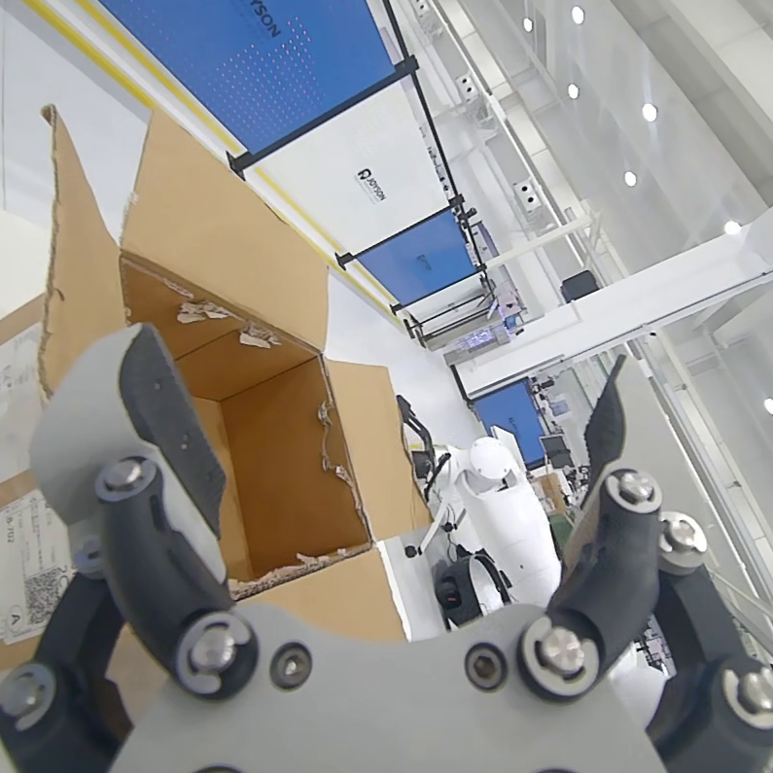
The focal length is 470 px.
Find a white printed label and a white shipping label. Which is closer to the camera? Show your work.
White printed label: pixel (5, 376), depth ≈ 31.5 cm
White shipping label: pixel (17, 558), depth ≈ 27.4 cm
Comparison: 27.4 < 31.5
Closer to the camera: white shipping label
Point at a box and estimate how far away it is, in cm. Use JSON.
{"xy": [303, 434], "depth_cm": 53.9}
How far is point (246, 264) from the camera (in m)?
0.447
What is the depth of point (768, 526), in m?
6.681
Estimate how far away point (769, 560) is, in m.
6.605
